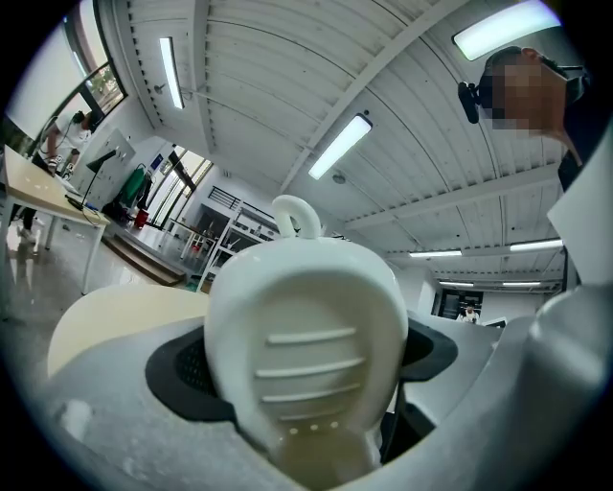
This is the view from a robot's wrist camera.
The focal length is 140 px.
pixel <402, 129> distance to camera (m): 1.149
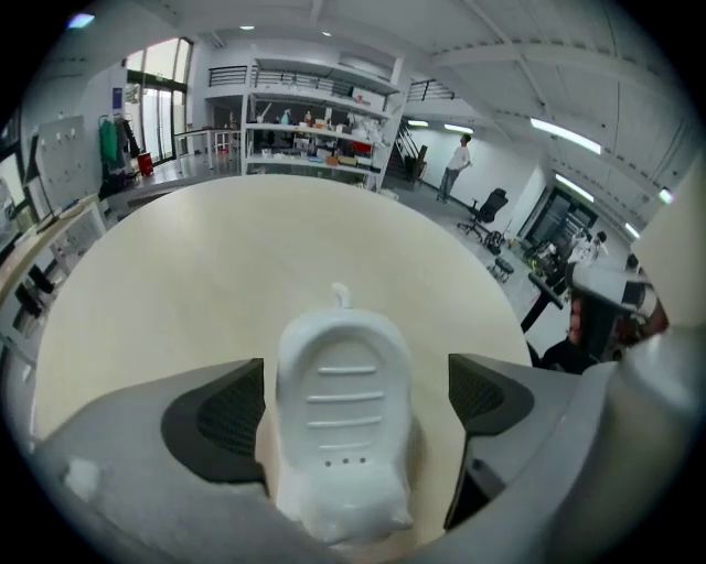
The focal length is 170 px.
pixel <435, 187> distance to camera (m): 4.747
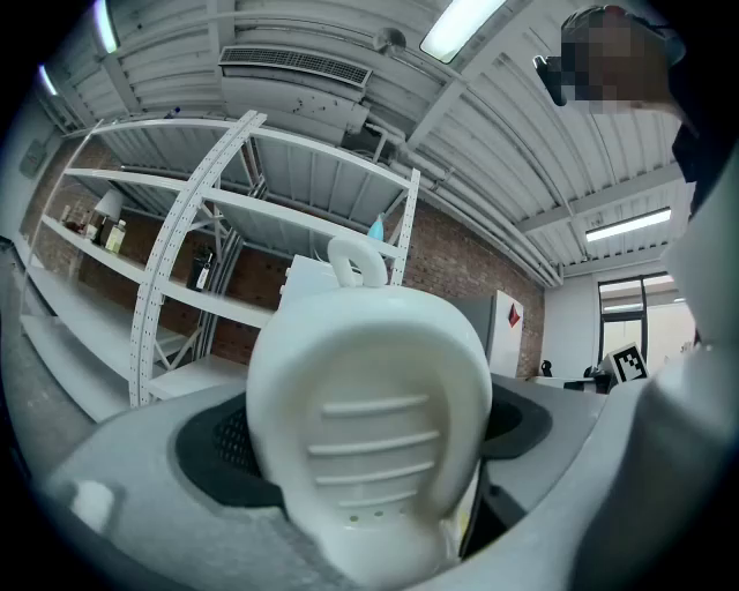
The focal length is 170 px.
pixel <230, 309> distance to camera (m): 0.502
